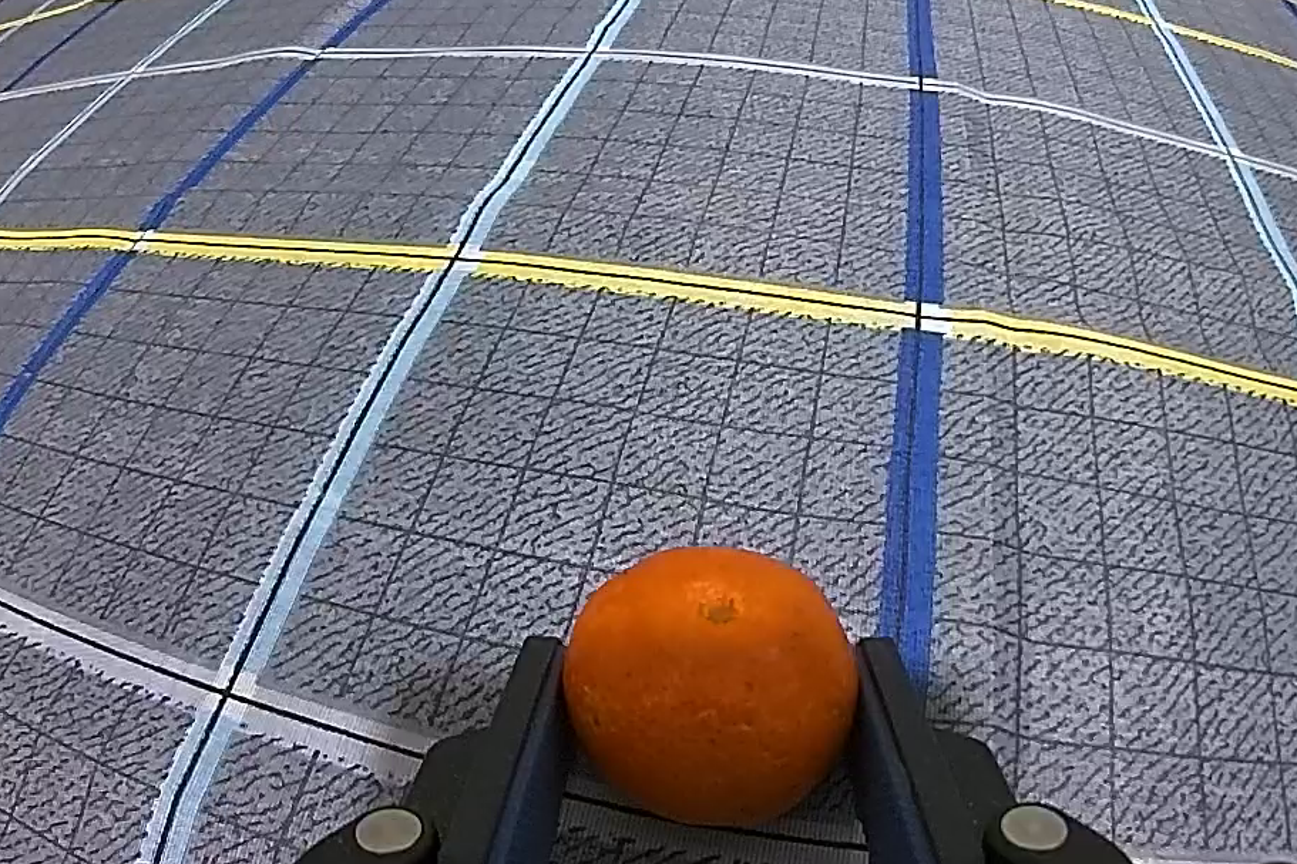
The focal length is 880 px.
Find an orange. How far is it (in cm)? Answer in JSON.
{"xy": [706, 681], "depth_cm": 9.6}
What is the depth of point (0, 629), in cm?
12.8
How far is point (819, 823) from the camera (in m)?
0.113
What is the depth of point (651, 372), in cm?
16.8
